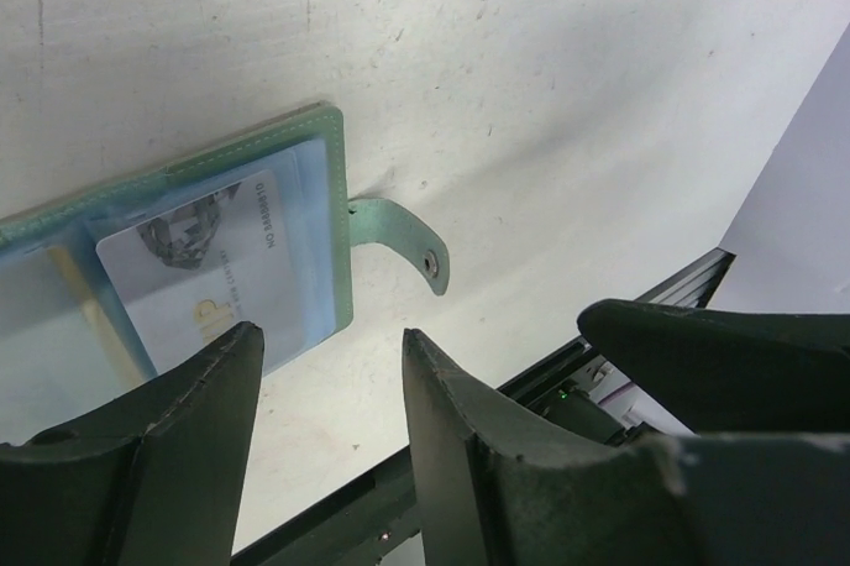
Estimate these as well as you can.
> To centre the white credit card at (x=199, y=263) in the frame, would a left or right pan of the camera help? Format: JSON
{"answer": "left"}
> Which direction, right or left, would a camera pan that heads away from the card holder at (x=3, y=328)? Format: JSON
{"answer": "right"}
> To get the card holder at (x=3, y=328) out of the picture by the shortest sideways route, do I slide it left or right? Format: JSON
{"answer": "left"}
